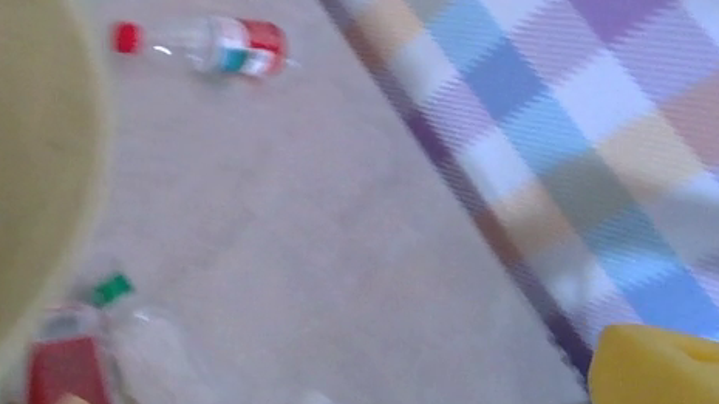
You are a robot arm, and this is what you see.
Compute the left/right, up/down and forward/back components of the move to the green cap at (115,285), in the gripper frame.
Left 4.9 in; down 9.3 in; forward 11.6 in.
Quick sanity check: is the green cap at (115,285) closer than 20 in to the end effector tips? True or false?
True.
